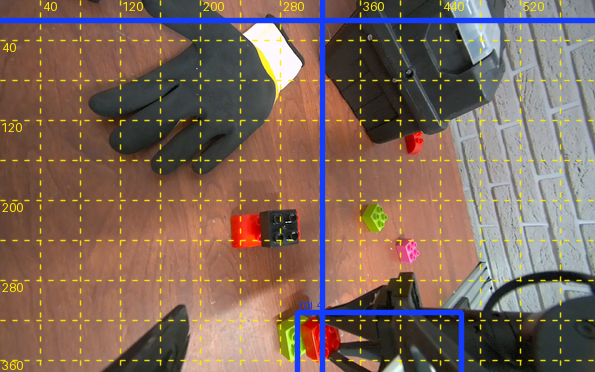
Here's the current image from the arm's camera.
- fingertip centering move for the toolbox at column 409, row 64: 15 centimeters to the right, 10 centimeters up
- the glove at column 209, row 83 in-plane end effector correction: 9 centimeters to the left, 8 centimeters up
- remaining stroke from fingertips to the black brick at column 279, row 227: 10 centimeters
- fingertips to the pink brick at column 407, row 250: 36 centimeters
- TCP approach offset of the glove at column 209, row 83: 18 centimeters
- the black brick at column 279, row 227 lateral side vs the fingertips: left
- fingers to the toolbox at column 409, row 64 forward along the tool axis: 25 centimeters
